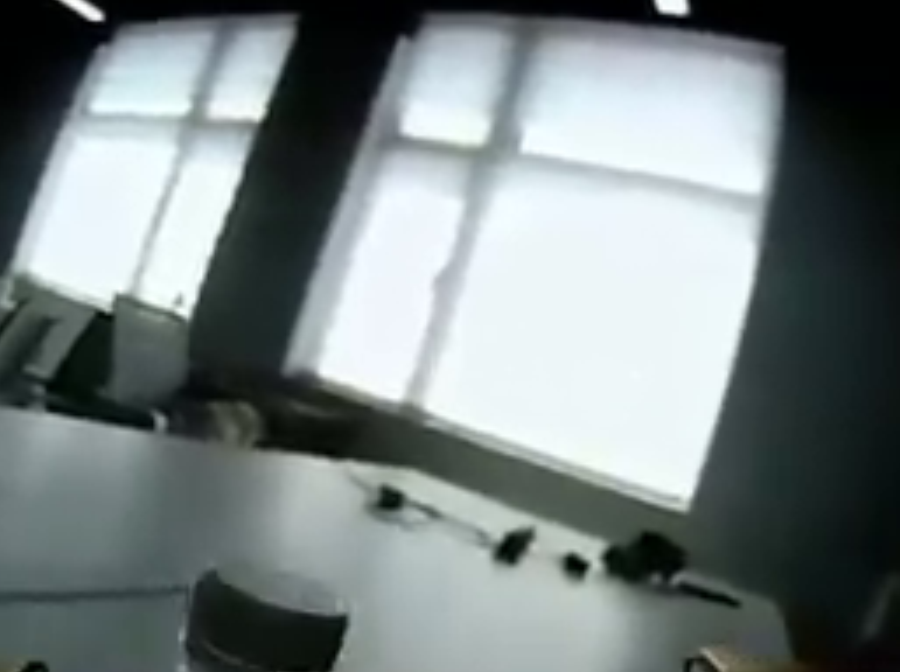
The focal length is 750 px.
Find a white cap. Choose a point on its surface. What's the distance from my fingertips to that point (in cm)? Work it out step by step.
Where the fingertips would meet: at (332, 645), depth ≈ 12.4 cm
White cap: at (267, 631), depth ≈ 13.6 cm
Ahead = object depth - fingertip depth = 13.6 - 12.4 = 1.2 cm
Right of the fingertips ≈ -1.3 cm
Down from the fingertips ≈ 0.2 cm
Distance = sqrt(ahead^2 + right^2 + down^2) = sqrt(1.2^2 + (-1.3)^2 + 0.2^2) = 1.8 cm
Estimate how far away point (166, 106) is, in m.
3.95
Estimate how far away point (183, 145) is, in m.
3.80
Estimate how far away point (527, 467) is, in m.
2.53
